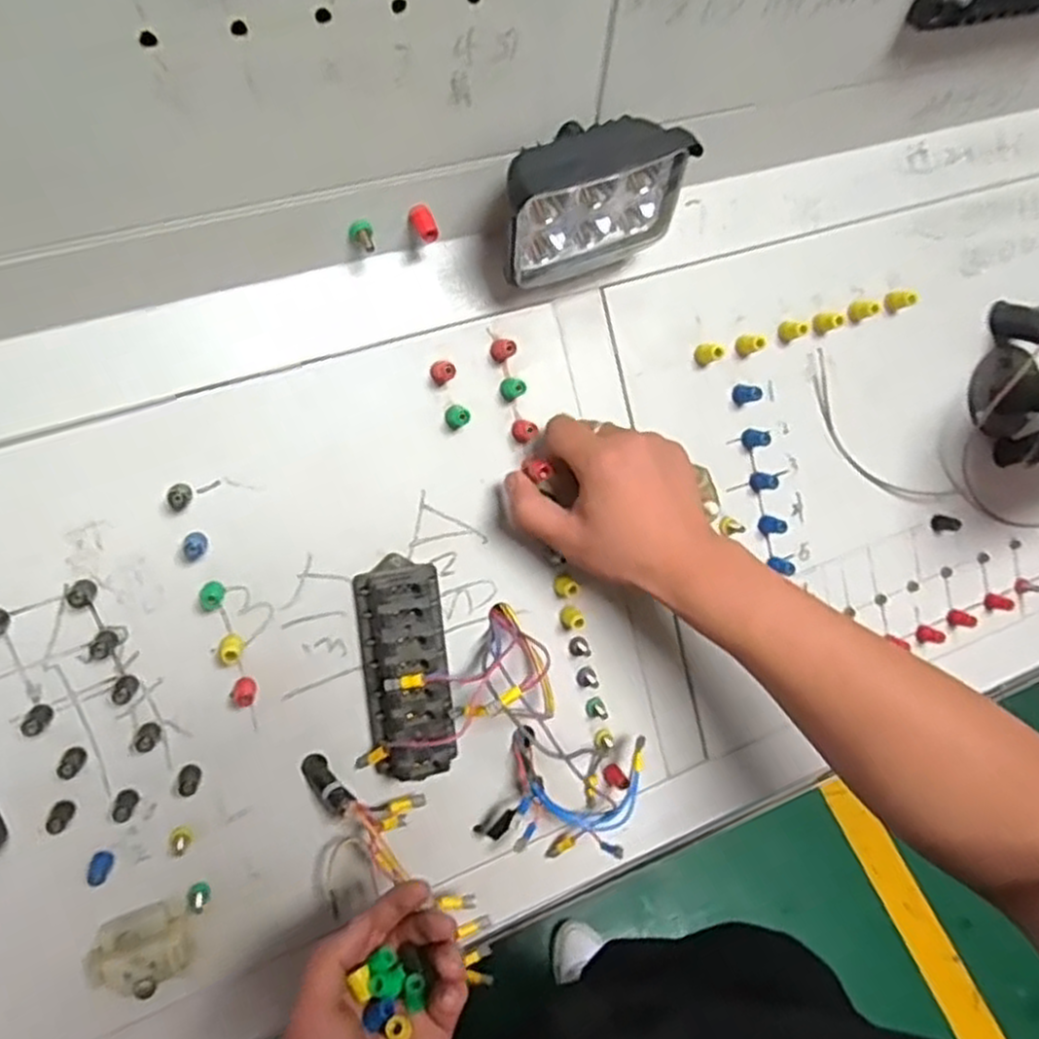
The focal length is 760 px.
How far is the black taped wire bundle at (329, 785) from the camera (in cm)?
48.0
